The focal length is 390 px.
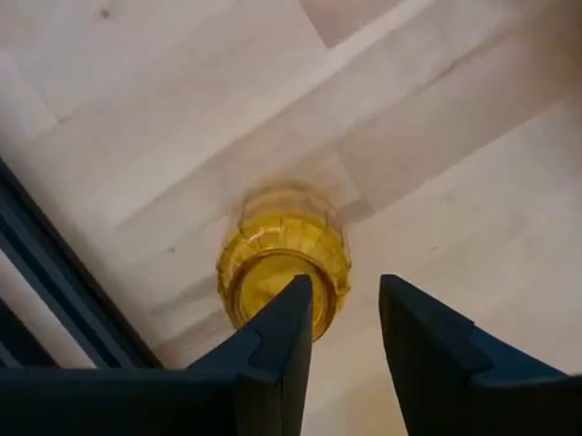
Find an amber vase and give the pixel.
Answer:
(279,269)

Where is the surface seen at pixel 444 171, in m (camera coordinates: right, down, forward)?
(0.091, -0.028, 0.228)

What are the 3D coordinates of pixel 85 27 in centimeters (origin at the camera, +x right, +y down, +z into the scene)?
(-11.0, -10.3, 21.5)

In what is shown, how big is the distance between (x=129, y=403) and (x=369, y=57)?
8.62 inches

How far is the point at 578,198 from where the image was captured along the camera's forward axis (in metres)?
0.23

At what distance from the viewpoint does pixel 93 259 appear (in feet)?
0.78

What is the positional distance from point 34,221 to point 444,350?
0.771ft

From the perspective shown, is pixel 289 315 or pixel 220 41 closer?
pixel 289 315

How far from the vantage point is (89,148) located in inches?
8.89

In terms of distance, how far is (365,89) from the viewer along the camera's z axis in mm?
221

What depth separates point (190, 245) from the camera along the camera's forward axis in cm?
23.6

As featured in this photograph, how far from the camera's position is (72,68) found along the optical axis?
219 mm

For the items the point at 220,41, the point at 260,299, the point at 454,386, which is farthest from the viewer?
the point at 220,41

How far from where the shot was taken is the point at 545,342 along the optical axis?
247mm

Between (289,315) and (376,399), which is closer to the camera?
(289,315)

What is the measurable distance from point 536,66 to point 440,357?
0.725 feet

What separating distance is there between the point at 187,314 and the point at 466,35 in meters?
0.23

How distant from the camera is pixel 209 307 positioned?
0.795ft
